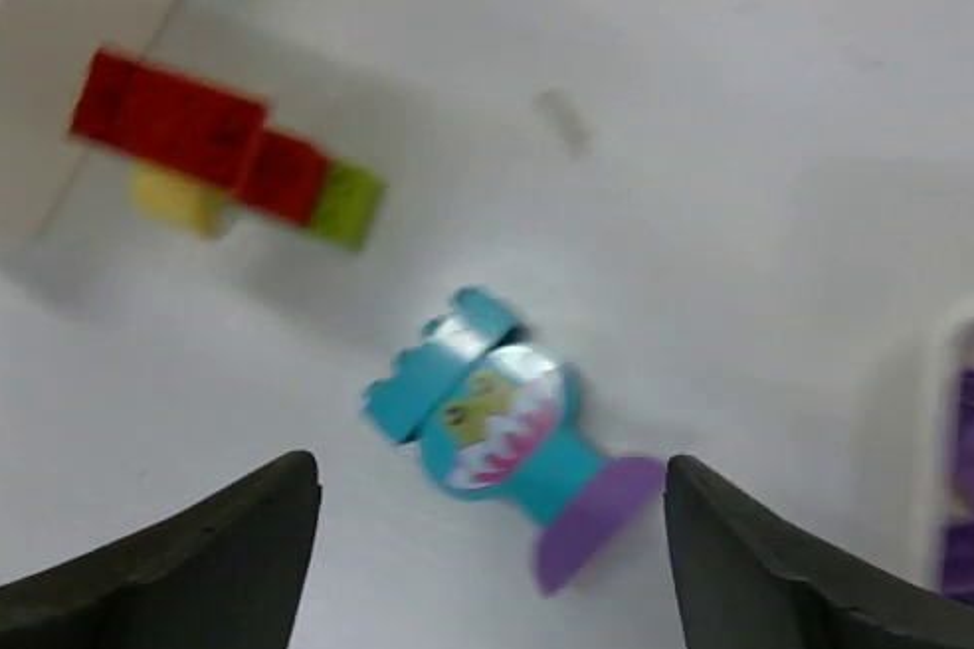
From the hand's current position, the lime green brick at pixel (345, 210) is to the left.
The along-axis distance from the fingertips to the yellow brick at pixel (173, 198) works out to 17.1cm.
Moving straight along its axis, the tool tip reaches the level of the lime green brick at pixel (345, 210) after 15.8cm.
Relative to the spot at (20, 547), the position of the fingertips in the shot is higher.
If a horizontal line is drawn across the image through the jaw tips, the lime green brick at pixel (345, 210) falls above it.
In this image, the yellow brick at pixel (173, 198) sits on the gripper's left.
